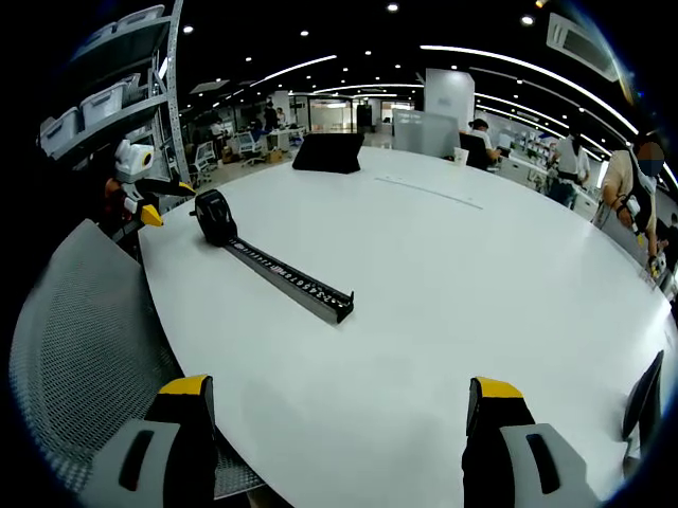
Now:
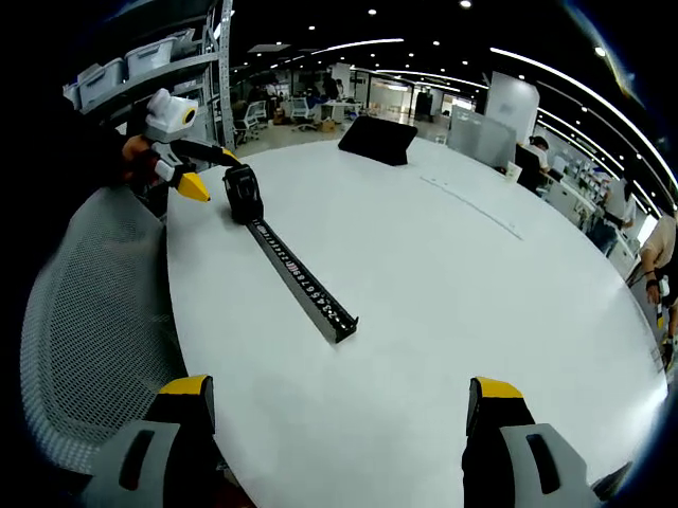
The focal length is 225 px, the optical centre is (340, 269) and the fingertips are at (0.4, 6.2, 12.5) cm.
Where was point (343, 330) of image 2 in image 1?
[342, 309]
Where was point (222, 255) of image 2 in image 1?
[204, 276]
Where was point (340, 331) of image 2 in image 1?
[339, 311]
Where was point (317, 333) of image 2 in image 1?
[316, 319]
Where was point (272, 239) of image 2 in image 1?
[252, 252]
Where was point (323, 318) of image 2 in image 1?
[319, 303]
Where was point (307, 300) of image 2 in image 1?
[299, 292]
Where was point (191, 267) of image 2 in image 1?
[174, 290]
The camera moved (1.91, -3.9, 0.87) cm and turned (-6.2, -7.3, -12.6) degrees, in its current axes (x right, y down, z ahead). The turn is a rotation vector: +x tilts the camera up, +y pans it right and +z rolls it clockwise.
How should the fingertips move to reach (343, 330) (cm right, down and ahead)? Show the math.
Same point in image 1: (342, 309)
Lens distortion: small
With the camera's turn undone = (342, 309) rotated by (6.2, 7.3, 12.6) degrees = (364, 287)
Parallax in y = 287 - 330 = -43 px
Pixels from centre = 287 - 269 = 18 px
Depth = (focal length · move down - pixels from centre · move ahead) / parallax = (225 · (-3.9) - 18 · 0.87) / (-43) = (-877.5 - 15.66) / (-43) = -893.16 / (-43) = 20.8 cm
Right of the camera ≈ 0.3 cm
Down from the camera ≈ 5.8 cm
Offset = (right, down, depth) - fingertips = (0.3, 5.8, 20.8) - (0.4, 6.2, 12.5) = (-0.1, -0.4, 8.3) cm
Between the fingers? no
